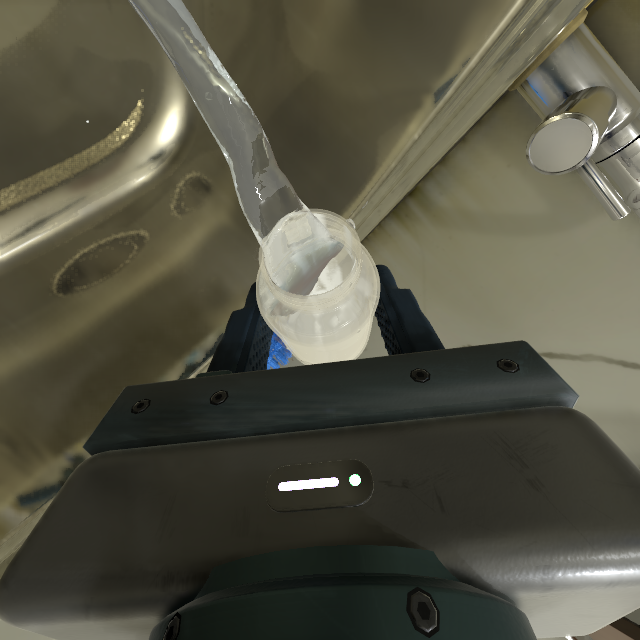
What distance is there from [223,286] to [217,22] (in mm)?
189

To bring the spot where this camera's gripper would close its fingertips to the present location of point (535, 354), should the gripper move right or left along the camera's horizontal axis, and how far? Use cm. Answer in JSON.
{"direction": "right", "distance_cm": 5.2}

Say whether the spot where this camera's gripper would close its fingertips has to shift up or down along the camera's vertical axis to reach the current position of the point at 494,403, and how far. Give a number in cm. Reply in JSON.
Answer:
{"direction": "down", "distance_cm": 3.5}

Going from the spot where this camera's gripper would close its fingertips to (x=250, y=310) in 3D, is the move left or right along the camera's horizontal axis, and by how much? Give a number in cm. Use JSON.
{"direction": "left", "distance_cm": 3.2}

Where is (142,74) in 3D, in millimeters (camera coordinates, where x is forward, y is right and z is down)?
(214, -131, -181)

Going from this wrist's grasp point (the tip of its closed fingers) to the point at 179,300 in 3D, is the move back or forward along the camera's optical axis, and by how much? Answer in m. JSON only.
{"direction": "forward", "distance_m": 0.105}

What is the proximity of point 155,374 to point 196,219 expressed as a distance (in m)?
0.149

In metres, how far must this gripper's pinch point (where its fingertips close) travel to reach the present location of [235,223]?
0.167

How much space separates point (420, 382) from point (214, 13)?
0.259 m

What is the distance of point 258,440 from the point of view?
61mm

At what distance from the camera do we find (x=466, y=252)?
38.0cm

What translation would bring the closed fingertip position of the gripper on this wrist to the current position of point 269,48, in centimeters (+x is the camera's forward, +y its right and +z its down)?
(1.8, -3.2, -15.2)

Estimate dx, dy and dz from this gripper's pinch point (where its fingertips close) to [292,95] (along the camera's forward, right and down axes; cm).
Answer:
(3.2, -1.9, -13.4)

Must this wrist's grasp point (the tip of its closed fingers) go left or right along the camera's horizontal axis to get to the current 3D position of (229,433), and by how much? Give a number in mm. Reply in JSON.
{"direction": "left", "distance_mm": 21}

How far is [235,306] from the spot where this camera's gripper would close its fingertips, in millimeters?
149

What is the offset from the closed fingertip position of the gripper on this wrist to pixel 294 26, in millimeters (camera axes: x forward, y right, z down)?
(0, -15, -148)

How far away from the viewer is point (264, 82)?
7.89 inches

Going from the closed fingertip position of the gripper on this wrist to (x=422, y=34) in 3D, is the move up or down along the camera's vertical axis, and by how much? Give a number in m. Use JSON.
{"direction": "up", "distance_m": 0.114}

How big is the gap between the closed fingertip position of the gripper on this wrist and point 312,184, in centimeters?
12.2

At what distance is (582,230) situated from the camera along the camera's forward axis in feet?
0.920
